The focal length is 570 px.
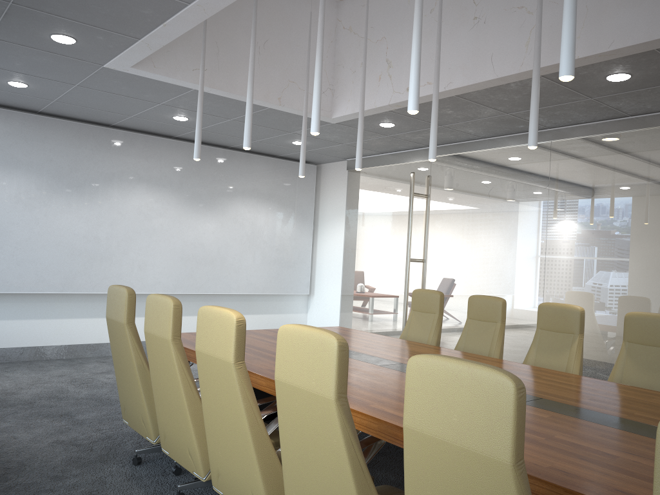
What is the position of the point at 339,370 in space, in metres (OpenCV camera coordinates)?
(0.04, 0.49, 2.27)

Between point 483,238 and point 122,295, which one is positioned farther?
point 483,238

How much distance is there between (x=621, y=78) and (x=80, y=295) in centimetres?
752

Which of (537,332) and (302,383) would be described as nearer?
(302,383)

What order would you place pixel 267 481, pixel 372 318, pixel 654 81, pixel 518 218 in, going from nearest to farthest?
pixel 267 481 < pixel 654 81 < pixel 518 218 < pixel 372 318

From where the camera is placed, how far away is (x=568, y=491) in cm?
214

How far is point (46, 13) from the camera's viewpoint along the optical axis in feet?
14.8

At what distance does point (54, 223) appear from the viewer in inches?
318

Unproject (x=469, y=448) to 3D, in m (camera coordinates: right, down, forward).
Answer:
(0.43, 0.62, 1.75)

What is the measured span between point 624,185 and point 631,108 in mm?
879

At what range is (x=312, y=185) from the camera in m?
10.9

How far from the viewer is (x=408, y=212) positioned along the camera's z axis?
361 inches

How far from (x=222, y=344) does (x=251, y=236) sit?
7204 millimetres

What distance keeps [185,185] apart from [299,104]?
3.10 m

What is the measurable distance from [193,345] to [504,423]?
11.9 ft

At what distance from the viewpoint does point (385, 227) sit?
9566 millimetres

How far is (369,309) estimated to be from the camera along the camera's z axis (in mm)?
9764

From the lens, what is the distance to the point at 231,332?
2.92 m

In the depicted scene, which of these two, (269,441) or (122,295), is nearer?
(269,441)

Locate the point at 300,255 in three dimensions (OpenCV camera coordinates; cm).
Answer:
(-55, 15, 1078)

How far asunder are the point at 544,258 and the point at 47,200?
6.79 m

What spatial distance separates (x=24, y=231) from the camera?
7843 millimetres

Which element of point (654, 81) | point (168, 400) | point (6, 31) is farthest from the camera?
point (654, 81)
